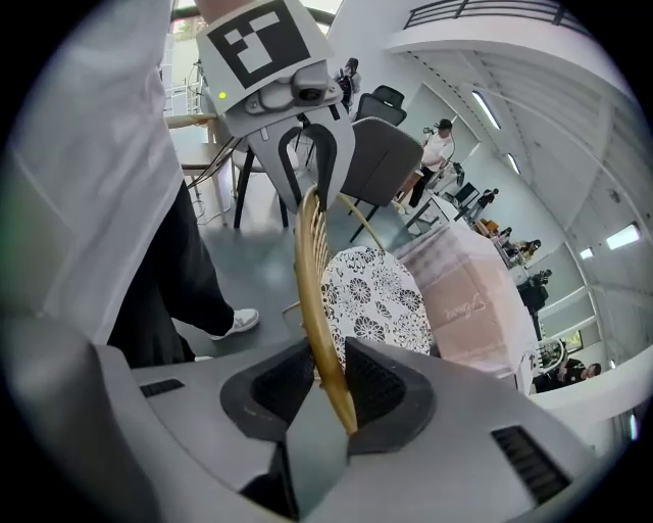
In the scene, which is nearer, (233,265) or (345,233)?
(233,265)

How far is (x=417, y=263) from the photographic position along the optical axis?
668 mm

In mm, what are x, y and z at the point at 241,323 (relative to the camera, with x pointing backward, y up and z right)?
(-631, -287, -408)

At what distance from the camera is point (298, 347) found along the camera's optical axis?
3.46 inches

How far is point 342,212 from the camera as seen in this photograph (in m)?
1.384

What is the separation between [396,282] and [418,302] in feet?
0.368

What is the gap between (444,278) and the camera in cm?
53.3

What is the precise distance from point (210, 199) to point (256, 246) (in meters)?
0.592

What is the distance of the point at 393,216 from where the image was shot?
5.772 ft

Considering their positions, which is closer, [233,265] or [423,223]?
[233,265]

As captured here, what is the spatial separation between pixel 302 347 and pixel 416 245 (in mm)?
727

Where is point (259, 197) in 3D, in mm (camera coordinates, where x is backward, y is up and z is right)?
(-1119, 511, -555)

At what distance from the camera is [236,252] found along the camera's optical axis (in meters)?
0.838

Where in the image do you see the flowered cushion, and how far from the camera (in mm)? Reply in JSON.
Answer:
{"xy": [372, 297], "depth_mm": 445}

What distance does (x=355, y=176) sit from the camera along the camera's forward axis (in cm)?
68.1

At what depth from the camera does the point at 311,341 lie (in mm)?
100

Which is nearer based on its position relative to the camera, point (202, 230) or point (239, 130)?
point (239, 130)

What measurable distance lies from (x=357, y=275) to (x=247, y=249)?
2.396 ft
